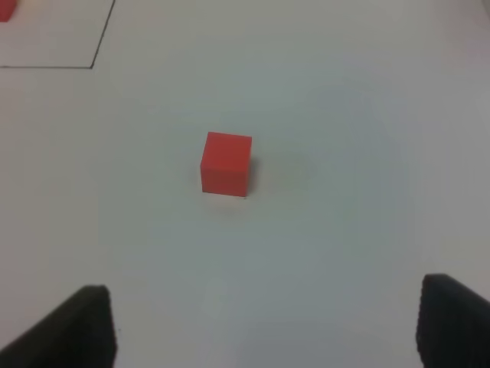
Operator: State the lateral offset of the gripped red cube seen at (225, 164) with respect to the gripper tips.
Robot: 1.2 centimetres left.
